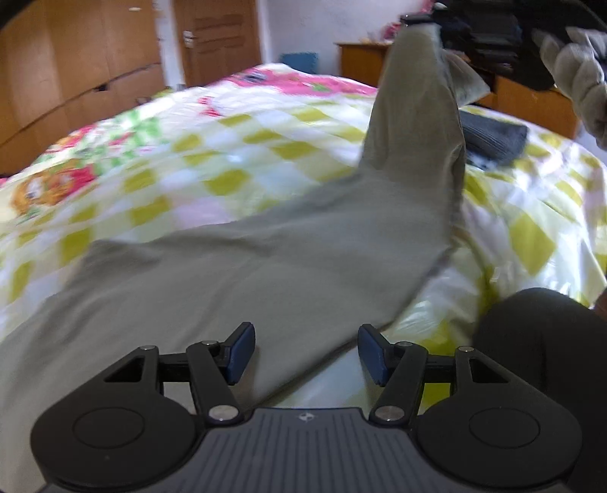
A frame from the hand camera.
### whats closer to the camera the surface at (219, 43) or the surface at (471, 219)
The surface at (471, 219) is in front.

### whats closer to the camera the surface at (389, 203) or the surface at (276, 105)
The surface at (389, 203) is in front.

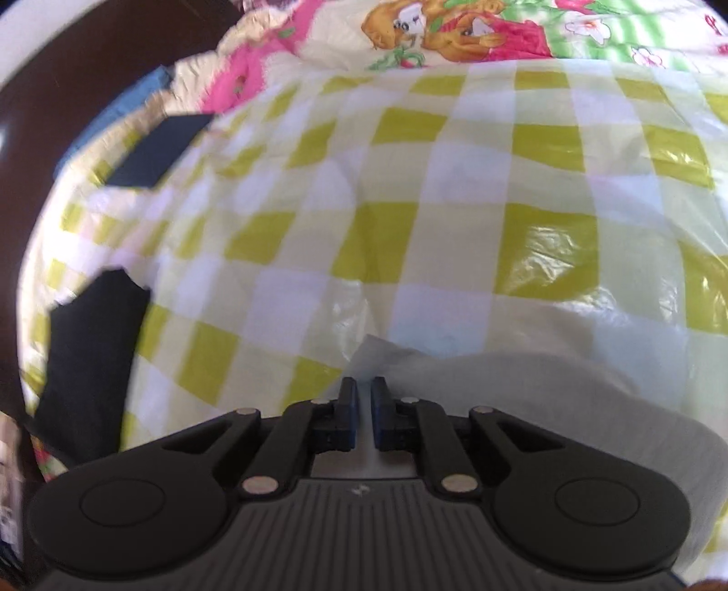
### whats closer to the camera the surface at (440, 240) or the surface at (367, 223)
The surface at (440, 240) is in front.

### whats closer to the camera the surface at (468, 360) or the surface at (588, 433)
The surface at (588, 433) is in front.

